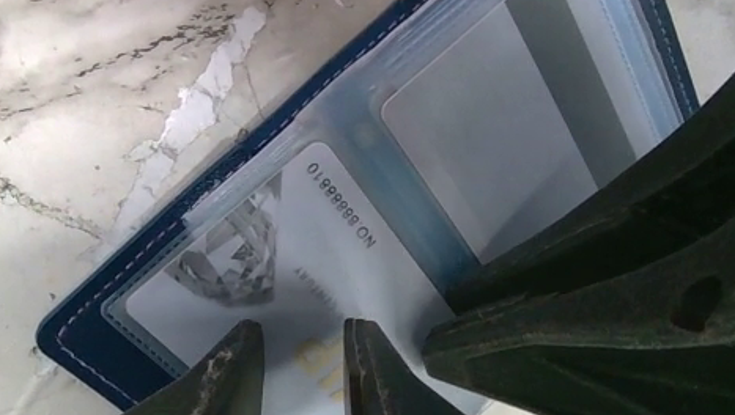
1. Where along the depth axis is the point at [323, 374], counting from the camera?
16.1 cm
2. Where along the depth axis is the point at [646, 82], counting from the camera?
17.4 cm
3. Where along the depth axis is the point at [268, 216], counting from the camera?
14.6 cm
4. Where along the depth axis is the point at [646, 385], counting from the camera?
12.8 cm
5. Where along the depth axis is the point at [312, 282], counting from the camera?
15.3 cm
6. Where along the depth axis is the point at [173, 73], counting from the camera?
13.2 cm
